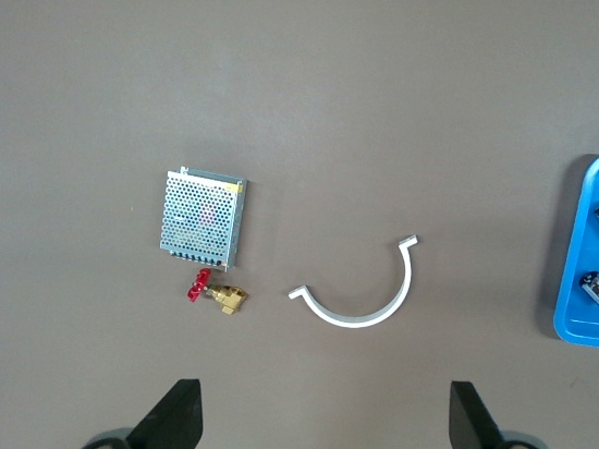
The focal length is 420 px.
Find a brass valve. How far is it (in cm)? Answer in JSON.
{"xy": [216, 295], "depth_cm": 61.2}
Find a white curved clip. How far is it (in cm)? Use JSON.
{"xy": [352, 323], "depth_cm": 60.9}
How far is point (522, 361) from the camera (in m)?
0.625
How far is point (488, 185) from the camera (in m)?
0.581
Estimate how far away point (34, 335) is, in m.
0.666
